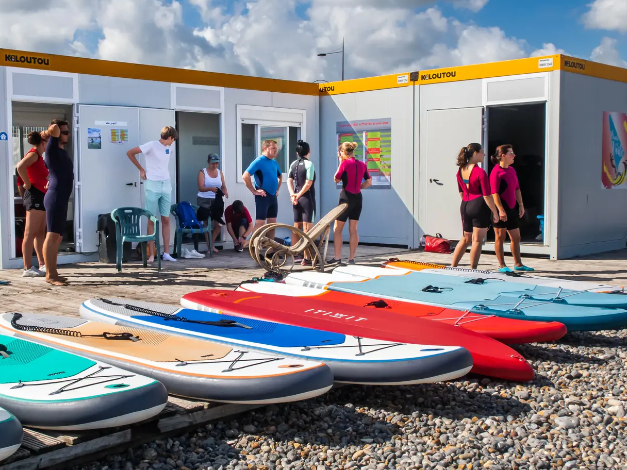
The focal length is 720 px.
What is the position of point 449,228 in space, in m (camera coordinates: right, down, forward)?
(2.01, -0.11, 11.04)

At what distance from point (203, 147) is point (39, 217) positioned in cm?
509

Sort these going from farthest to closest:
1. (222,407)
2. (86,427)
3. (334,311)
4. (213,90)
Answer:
(213,90) > (334,311) > (222,407) > (86,427)

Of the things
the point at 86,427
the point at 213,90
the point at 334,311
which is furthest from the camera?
the point at 213,90

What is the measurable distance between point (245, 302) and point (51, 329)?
63.2 inches

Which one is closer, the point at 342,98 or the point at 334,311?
the point at 334,311

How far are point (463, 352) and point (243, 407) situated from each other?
1.20m

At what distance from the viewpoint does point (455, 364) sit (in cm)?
383

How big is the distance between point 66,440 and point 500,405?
2278mm

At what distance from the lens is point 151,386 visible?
310cm

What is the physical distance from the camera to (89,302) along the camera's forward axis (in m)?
5.14

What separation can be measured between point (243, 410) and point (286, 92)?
8.83 metres

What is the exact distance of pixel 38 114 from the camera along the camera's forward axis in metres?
11.8

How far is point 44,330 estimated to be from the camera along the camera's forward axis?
4178 millimetres

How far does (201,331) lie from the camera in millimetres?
4384

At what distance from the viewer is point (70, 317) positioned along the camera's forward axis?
15.8ft

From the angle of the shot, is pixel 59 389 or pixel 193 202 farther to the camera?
pixel 193 202

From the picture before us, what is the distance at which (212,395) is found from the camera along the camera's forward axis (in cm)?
339

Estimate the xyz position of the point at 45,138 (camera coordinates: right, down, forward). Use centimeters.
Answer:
(-291, -105, 761)

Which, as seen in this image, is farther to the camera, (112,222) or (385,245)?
(385,245)

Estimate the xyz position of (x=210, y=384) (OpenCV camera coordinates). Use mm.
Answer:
(-486, 705, 3397)

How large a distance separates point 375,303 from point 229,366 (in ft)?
7.22

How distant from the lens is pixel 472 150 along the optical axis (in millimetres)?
7742
